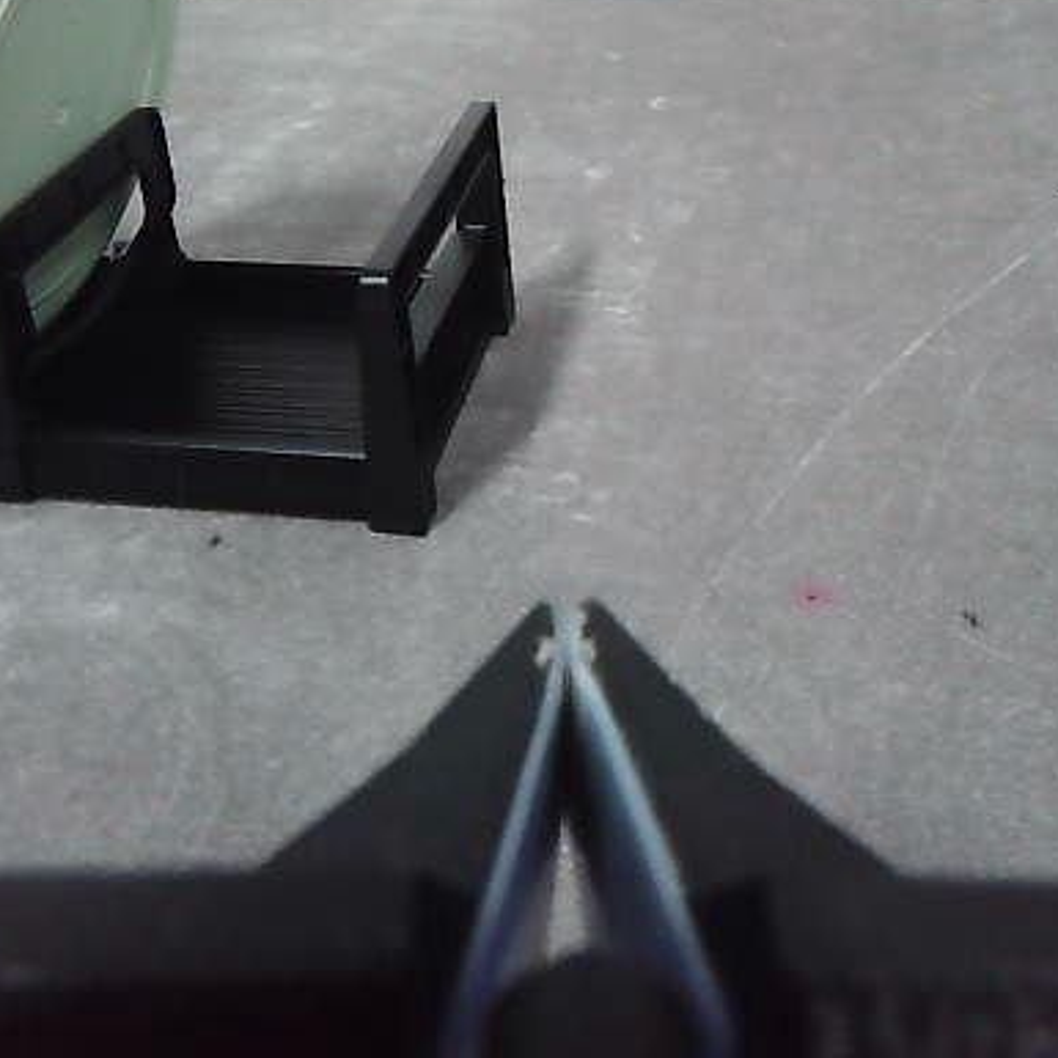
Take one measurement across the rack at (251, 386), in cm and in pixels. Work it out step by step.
Real size ~ 10.5 cm
Edge pixels: (90, 147), (90, 498)
Size in pixels = 498 - 147 = 351 px
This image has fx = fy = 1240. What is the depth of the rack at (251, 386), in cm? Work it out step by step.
Distance from the camera = focal length * real size / size in pixels = 1240 * 10.5 / 351 = 37.1 cm
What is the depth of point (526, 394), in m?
0.39
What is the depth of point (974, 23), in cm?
65.5
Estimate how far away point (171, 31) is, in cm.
40.3
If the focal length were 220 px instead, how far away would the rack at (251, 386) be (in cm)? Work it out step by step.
Distance from the camera = focal length * real size / size in pixels = 220 * 10.5 / 351 = 6.6 cm
